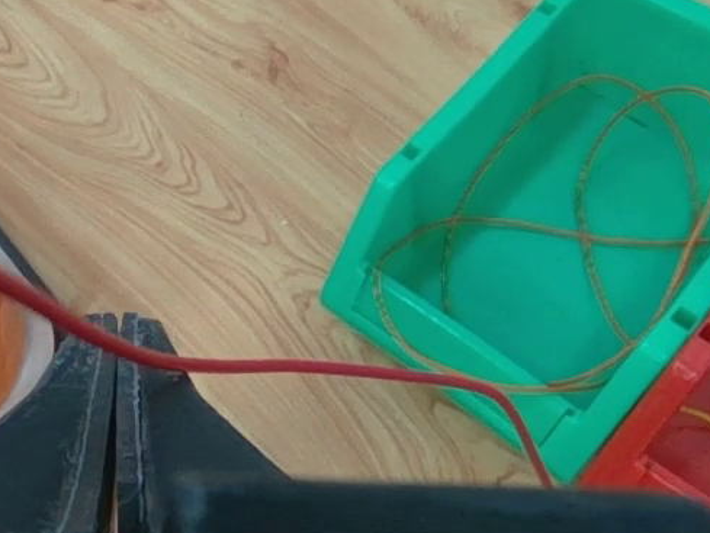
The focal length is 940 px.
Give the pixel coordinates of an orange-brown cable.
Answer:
(551, 221)

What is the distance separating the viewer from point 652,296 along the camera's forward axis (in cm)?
44.0

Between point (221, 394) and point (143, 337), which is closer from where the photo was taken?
point (143, 337)

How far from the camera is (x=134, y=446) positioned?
91 mm

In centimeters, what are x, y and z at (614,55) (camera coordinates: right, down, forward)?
(10.9, -9.3, 44.7)

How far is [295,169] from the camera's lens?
0.48 meters

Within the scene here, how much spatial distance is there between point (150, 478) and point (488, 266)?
1.231 feet

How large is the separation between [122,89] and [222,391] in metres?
0.19

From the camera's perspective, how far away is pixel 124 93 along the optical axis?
1.646ft

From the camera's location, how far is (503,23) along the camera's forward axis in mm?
516

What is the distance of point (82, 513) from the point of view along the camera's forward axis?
75 millimetres

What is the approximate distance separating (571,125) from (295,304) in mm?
155

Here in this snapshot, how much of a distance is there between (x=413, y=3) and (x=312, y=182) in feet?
0.40

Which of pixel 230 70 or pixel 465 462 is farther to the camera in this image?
pixel 230 70

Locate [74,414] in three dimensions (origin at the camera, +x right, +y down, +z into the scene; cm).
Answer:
(-3.0, 1.6, 9.7)

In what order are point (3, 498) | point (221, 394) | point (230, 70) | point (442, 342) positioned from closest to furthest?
point (3, 498), point (442, 342), point (221, 394), point (230, 70)

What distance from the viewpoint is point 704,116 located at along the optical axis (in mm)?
445

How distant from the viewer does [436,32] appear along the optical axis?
0.51m
